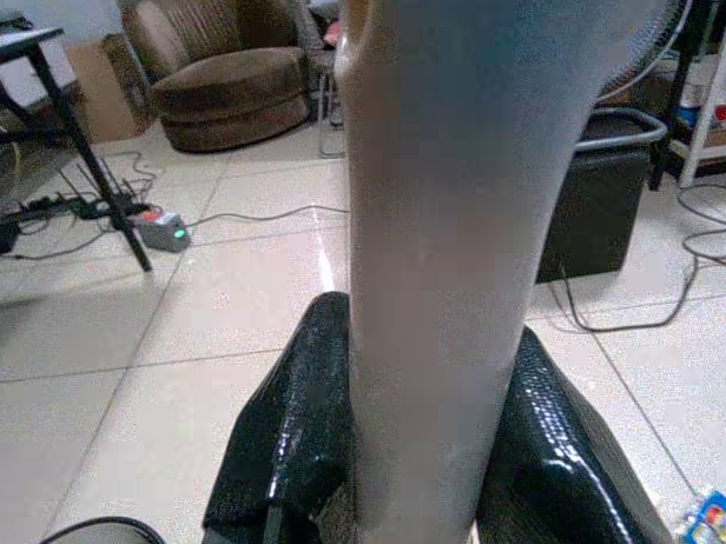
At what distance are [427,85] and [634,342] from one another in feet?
3.42

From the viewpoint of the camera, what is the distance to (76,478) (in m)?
0.86

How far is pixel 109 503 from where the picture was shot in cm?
81.4

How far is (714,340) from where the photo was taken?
0.92m

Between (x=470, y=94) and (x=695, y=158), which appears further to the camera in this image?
(x=695, y=158)

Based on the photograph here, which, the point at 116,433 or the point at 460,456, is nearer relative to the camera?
the point at 460,456

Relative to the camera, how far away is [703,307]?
3.235 ft

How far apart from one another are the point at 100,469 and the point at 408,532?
3.230 feet

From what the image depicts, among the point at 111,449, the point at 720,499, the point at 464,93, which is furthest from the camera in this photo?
the point at 111,449

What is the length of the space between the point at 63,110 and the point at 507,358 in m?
1.29

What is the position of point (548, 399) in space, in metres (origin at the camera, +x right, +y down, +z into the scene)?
(0.026, 0.018, 0.068)

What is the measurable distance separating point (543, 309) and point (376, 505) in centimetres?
105.1

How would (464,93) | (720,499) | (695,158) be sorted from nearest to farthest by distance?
1. (464,93)
2. (720,499)
3. (695,158)

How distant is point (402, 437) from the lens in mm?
60

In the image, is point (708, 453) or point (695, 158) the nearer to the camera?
point (708, 453)

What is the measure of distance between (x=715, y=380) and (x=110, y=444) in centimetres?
112.1

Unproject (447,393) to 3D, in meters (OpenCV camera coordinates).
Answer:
(0.010, 0.014, 0.056)

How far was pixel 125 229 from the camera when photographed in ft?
4.18

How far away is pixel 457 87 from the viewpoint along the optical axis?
0.179ft

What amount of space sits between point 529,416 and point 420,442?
0.055 feet

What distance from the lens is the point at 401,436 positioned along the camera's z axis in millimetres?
60

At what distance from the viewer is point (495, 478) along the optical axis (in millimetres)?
68

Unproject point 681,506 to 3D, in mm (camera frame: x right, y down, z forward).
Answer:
(465, 343, 692)
